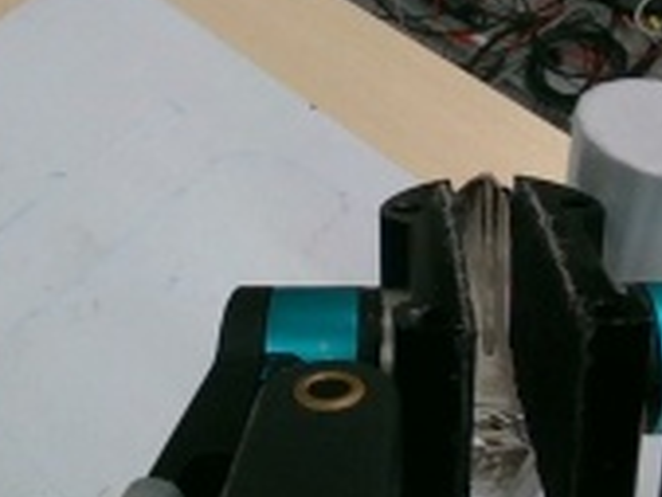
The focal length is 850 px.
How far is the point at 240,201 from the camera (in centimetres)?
41.7

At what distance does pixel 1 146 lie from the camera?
0.458 m

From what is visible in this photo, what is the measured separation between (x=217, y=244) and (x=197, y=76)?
11.1 centimetres

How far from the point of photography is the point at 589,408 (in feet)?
0.250

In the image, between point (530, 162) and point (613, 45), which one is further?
point (613, 45)

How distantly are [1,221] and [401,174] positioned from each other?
0.649 ft

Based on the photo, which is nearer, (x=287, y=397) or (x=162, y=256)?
(x=287, y=397)

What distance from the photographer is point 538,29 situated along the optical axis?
1.345 meters

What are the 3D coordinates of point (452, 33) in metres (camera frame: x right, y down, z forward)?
(0.204, -0.358, 1.395)

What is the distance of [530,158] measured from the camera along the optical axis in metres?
0.423

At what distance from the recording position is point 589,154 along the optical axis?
0.092 metres

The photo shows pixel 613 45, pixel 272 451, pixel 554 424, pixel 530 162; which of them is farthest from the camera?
pixel 613 45

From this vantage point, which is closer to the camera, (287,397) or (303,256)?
(287,397)

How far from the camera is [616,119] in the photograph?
94mm

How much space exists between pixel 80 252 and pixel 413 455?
0.357m

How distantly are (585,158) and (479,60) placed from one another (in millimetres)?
1291

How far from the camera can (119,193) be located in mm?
430

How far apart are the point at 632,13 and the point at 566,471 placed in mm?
1389

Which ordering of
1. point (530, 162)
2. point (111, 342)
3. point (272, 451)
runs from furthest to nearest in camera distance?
point (530, 162) > point (111, 342) > point (272, 451)

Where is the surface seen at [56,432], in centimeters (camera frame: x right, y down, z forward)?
(-11.3, 7.7, 36.6)

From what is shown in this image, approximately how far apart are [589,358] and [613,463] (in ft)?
0.038

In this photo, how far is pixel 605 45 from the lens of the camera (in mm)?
1279

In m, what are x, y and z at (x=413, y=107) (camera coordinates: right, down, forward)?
(0.045, -0.076, 0.453)
